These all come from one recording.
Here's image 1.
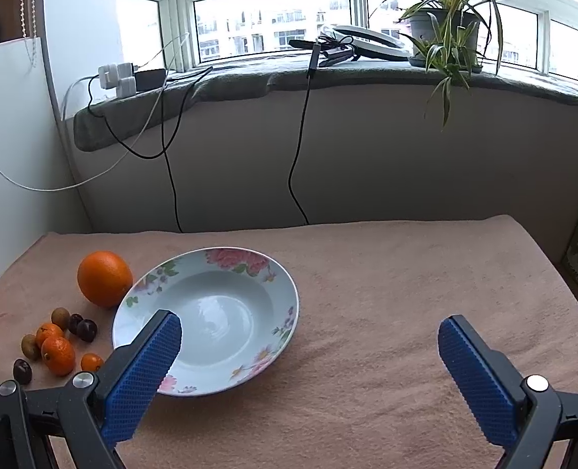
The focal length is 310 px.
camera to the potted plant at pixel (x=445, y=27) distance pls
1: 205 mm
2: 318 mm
2

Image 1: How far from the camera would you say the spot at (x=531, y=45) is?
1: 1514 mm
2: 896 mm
2

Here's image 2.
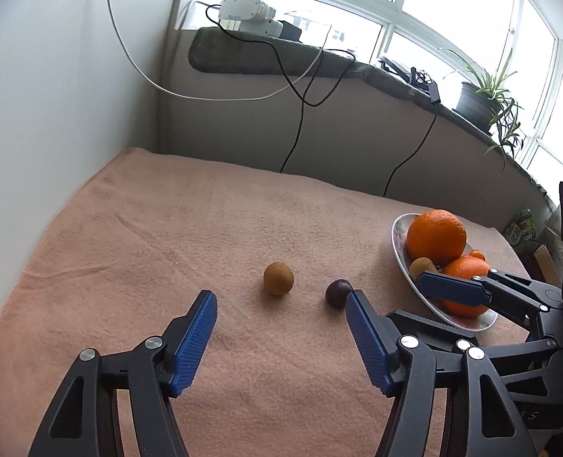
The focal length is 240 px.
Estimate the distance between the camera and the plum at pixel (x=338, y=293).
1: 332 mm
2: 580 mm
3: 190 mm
3

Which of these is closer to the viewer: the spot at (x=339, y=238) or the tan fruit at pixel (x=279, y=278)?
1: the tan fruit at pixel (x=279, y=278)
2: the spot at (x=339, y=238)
1

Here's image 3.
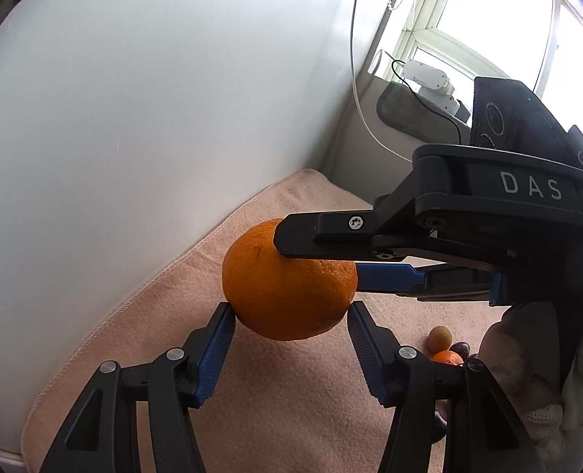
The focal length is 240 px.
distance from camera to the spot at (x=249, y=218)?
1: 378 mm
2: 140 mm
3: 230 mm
3

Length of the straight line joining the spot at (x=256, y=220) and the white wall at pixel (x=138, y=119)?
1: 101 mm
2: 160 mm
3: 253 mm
2

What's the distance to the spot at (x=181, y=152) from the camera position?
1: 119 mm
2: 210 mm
1

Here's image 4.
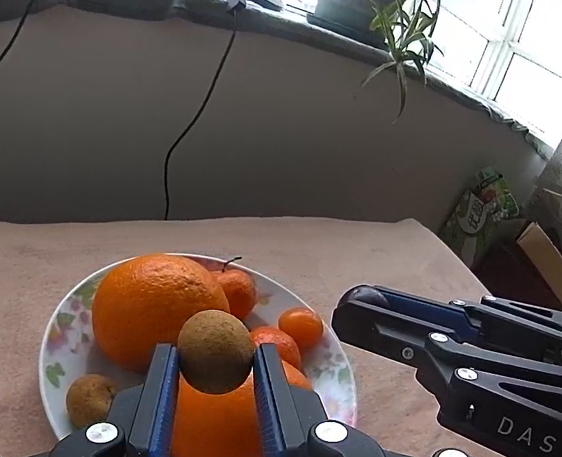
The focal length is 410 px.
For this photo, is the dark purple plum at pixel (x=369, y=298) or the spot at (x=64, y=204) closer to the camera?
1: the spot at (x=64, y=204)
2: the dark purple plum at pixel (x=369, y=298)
2

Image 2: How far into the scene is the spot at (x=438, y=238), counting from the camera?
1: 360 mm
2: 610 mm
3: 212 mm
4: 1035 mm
3

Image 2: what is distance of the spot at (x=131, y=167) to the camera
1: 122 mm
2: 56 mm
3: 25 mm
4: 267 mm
4

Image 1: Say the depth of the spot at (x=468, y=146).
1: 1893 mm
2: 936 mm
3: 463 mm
3

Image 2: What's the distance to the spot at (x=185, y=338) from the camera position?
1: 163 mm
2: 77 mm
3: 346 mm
2

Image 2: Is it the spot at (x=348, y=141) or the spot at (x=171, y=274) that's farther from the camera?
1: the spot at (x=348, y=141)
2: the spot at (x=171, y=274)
1

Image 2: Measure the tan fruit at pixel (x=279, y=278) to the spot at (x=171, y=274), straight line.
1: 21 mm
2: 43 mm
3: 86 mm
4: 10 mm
3

